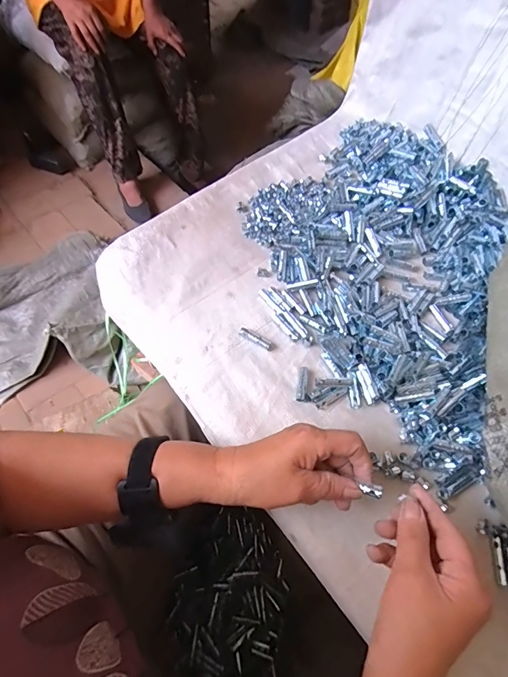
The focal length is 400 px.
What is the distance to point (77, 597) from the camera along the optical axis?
0.32 meters

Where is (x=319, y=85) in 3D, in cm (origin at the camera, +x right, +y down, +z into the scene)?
(22.9, -88.3, 140.1)

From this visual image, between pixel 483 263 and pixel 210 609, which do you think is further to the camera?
pixel 210 609

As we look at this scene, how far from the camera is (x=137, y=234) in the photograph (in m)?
0.55

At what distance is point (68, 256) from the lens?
1.05m

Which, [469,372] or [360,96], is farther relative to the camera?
[360,96]

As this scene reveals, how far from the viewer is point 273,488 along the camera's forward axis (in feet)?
1.09

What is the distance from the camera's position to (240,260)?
1.791 ft

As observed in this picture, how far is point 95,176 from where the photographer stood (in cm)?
131.6

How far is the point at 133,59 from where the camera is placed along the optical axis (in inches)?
47.64

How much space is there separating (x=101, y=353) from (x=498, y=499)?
0.80 meters

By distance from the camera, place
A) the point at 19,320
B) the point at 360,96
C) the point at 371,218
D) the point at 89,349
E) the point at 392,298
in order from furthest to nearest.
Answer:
the point at 19,320
the point at 89,349
the point at 360,96
the point at 371,218
the point at 392,298

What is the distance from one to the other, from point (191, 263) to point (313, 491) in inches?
13.07

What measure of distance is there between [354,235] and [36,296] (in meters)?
0.85

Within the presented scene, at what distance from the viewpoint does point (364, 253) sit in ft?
1.81

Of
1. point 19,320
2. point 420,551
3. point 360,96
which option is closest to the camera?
point 420,551

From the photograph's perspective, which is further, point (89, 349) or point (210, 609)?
point (89, 349)

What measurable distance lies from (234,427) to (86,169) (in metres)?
1.20

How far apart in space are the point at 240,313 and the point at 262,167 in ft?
0.85

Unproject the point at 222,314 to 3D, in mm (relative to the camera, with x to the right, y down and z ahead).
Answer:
(-40, -30, 507)

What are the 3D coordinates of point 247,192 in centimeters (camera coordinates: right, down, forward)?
(-1.0, -21.7, 59.5)

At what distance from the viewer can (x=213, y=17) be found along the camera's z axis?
2145mm

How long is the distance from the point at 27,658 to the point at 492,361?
47.1cm
